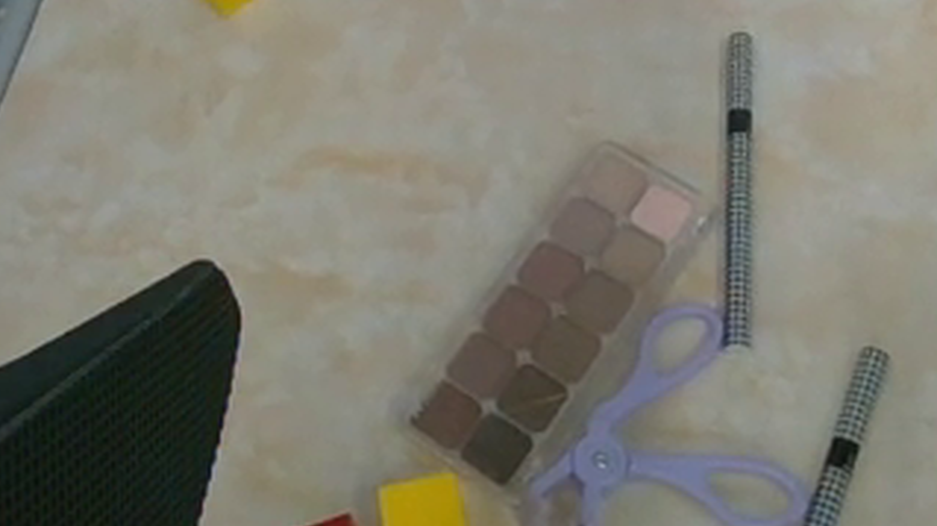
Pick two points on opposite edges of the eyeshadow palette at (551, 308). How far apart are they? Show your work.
Real span ≈ 5.7 cm
Endpoints: (502, 272), (630, 366)
Span in pixels = √((630 - 502)² + (366 - 272)²) = 159 px
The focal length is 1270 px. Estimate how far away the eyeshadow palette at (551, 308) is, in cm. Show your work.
Distance = focal length · real span / span in pixels = 1270 · 5.7 / 159 = 45.5 cm
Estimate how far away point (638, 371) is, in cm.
43.4
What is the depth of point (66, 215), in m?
0.468
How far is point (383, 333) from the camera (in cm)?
44.8
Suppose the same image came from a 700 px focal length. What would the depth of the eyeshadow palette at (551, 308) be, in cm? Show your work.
Distance = focal length · real span / span in pixels = 700 · 5.7 / 159 = 25.1 cm
